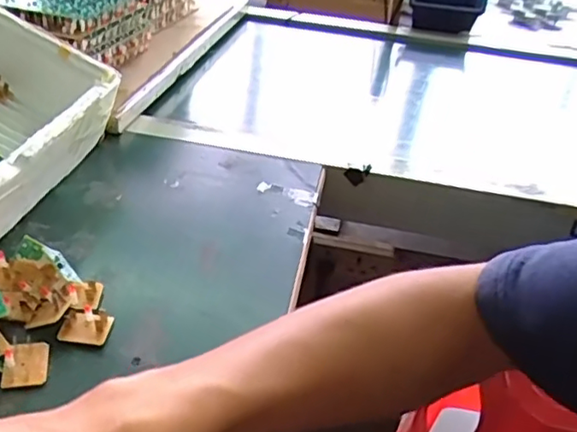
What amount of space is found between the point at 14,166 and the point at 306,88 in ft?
2.551

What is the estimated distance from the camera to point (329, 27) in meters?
0.944

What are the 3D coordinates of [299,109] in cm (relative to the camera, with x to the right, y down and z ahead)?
(2.1, -20.9, 117.6)

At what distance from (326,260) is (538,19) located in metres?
0.666

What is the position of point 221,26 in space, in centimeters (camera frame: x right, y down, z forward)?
(-9.4, -26.6, 83.7)

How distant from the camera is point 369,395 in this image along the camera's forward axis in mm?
324

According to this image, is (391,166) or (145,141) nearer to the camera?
(145,141)

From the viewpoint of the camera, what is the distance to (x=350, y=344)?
31.0 cm

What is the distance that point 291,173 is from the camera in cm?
55.8

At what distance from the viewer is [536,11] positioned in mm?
1176

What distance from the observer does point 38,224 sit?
458 mm

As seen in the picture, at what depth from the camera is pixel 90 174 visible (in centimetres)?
53.4

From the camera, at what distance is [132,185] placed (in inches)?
21.75

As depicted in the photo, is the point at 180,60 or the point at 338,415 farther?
the point at 180,60

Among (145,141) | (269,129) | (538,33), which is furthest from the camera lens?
(269,129)

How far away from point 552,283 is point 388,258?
55.2 cm

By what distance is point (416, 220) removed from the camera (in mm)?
590

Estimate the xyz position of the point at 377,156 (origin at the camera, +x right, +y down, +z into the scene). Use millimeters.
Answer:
(188, -126, 1281)

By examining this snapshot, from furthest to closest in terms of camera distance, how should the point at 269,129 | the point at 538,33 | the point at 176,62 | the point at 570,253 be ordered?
the point at 269,129
the point at 538,33
the point at 176,62
the point at 570,253

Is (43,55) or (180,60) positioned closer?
(43,55)

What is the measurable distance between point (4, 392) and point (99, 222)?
0.165 meters

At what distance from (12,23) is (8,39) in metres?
0.016

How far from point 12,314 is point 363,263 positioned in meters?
0.560
